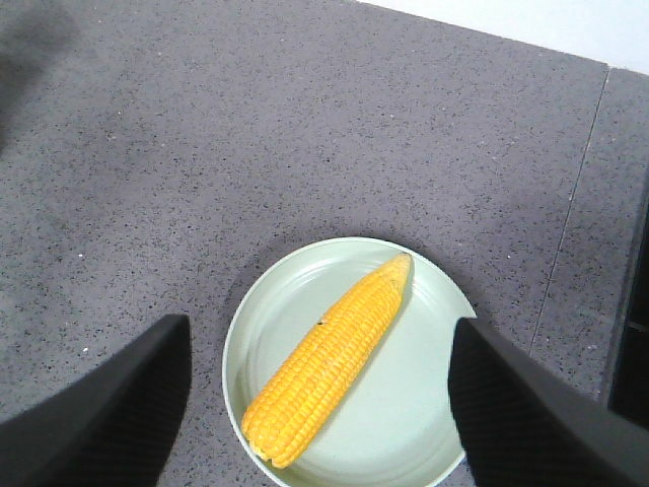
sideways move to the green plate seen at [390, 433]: 47 mm right.
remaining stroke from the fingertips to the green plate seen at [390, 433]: 175 mm.
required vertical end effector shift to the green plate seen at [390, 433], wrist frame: 190 mm down.
